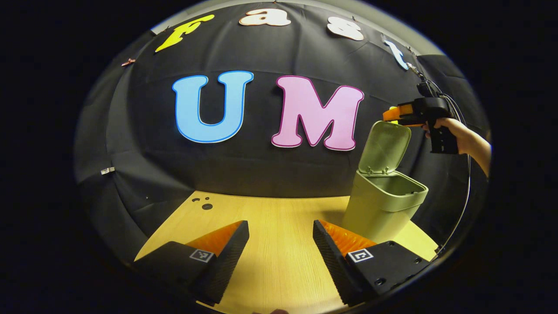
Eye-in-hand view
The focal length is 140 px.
[INFO] Distance (the surface at x=202, y=239, the wooden desktop located at x=279, y=218): 49 cm
[INFO] the wooden desktop located at x=279, y=218 z-depth: 53 cm
[INFO] camera distance the surface at x=206, y=125 minus the green bin located at x=383, y=205: 21 cm
[INFO] farther target (the surface at x=180, y=82, the surface at x=202, y=239): The surface at x=180, y=82
